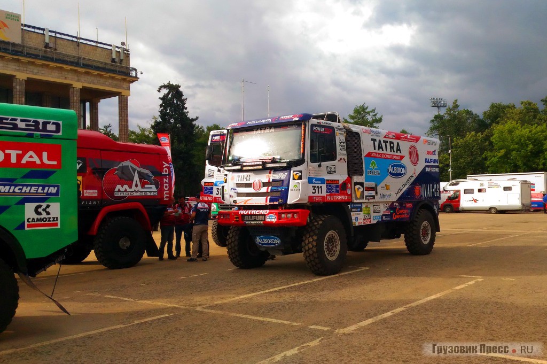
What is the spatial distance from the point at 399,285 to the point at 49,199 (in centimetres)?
599

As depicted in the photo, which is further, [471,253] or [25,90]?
[25,90]

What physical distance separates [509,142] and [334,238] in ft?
198

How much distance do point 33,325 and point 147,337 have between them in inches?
74.4

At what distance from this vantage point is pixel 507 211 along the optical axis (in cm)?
4347

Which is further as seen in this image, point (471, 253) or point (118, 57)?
point (118, 57)

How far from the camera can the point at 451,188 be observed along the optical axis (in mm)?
44688

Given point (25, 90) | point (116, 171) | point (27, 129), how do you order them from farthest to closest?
point (25, 90) → point (116, 171) → point (27, 129)

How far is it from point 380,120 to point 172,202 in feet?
211

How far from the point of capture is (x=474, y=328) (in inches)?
238

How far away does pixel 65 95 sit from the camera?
41.6 metres

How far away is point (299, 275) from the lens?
34.0ft

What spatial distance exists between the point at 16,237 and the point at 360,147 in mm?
7407

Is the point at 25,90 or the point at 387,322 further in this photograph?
the point at 25,90

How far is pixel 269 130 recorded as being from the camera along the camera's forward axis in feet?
34.2

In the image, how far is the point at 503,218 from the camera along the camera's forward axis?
31.9 meters

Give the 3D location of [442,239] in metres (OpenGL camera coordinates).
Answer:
(6.17, -2.09, -18.20)

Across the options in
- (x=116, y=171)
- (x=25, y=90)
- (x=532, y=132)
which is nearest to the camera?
(x=116, y=171)

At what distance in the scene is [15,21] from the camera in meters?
34.2

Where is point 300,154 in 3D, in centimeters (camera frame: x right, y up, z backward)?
(53, 55, -981)

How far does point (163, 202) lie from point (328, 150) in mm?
5453

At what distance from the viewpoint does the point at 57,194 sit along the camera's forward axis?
6.43 metres

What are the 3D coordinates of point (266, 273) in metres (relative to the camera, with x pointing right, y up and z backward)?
(-0.15, -1.99, -10.81)
